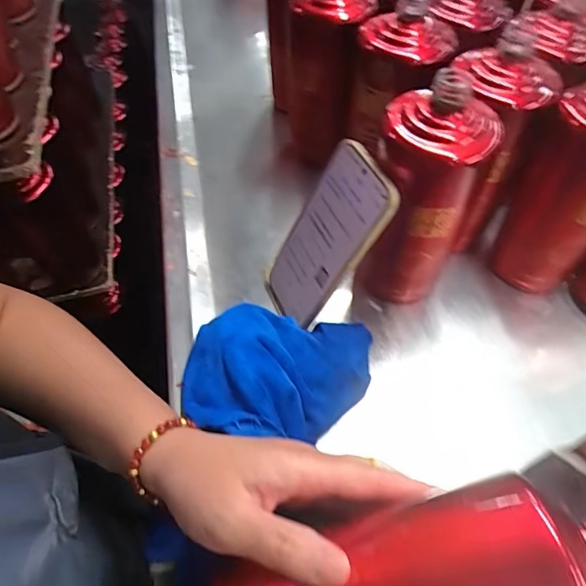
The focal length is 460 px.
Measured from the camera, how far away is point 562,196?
36.3 centimetres

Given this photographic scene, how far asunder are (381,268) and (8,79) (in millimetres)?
449

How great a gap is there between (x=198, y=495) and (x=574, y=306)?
15.05 inches

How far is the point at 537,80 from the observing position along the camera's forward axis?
0.343 meters

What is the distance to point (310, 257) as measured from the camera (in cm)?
38.8

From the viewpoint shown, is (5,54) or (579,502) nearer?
(579,502)

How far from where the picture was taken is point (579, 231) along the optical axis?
0.367 meters

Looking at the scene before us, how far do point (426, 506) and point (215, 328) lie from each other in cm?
21.7

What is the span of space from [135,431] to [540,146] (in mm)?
361

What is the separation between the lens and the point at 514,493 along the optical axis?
8.86 inches

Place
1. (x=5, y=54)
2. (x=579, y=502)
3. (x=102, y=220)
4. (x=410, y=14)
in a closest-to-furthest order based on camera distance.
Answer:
(x=579, y=502)
(x=410, y=14)
(x=5, y=54)
(x=102, y=220)

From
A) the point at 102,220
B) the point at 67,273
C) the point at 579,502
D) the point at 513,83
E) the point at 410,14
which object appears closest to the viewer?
the point at 579,502

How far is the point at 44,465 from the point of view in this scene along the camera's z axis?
0.833ft

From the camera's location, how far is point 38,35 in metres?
0.590

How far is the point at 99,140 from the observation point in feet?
2.389

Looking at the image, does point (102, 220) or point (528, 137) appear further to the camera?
point (102, 220)

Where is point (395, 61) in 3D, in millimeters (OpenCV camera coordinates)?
(87, -197, 391)

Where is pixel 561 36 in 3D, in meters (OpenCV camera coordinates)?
(0.223, -0.213, 0.382)

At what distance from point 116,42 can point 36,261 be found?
0.651 meters

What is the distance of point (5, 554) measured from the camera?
21.3 centimetres

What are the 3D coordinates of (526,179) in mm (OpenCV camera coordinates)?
(196, -95, 386)

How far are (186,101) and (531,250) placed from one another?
468 mm

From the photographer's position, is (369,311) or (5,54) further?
(5,54)
